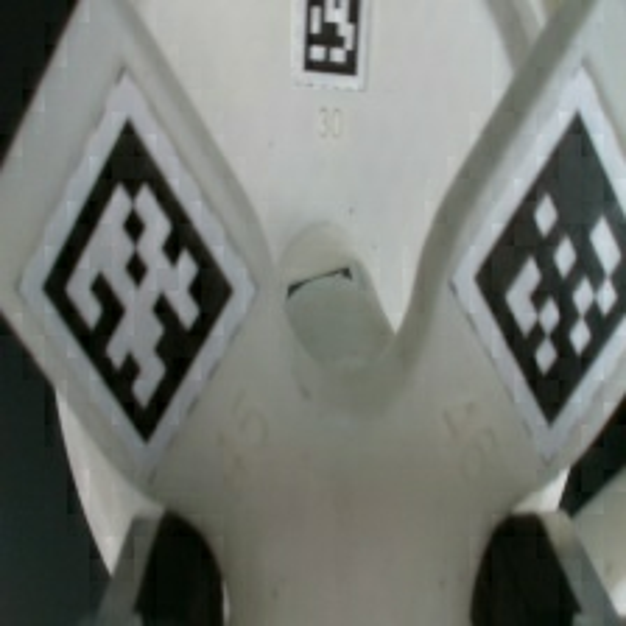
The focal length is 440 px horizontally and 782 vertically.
depth order the spot at pixel 415,588 vs the spot at pixel 250,135 - farther	The spot at pixel 250,135
depth order the spot at pixel 579,507 vs the spot at pixel 342,459 - farther	The spot at pixel 579,507
depth order the spot at pixel 219,361 vs the spot at pixel 258,177 - farther	The spot at pixel 258,177
the spot at pixel 582,177 depth	6.1 centimetres
the spot at pixel 579,507–the spot at pixel 250,135 distance	16.5 centimetres
the spot at pixel 342,459 / the spot at pixel 415,588 distance	1.9 centimetres
real distance the spot at pixel 258,177 to the spot at pixel 219,361	10.8 centimetres
